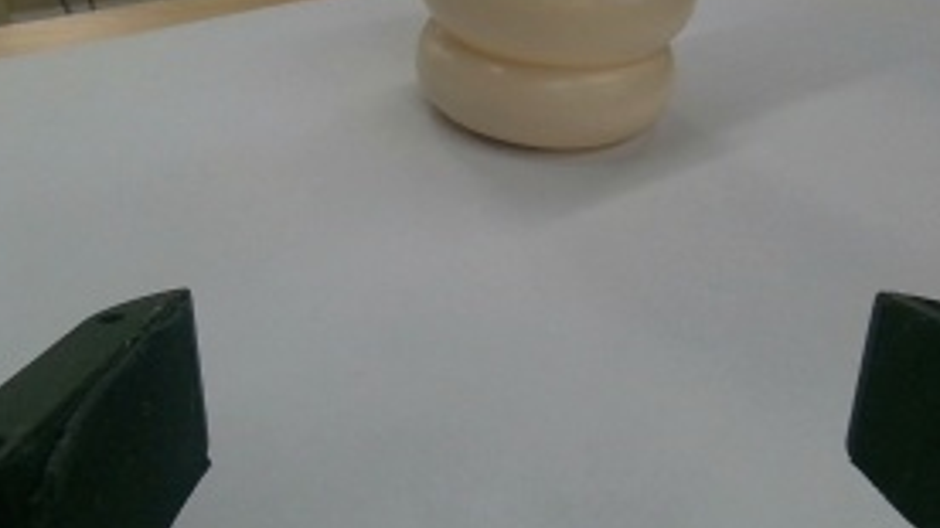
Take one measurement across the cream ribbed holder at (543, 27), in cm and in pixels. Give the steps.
Actual size ≈ 9.5 cm
Edge pixels: (424, 27), (679, 27)
Size in pixels = 679 - 424 = 255 px
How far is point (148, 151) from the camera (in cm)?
26.8
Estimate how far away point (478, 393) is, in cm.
18.7
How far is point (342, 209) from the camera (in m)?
0.247
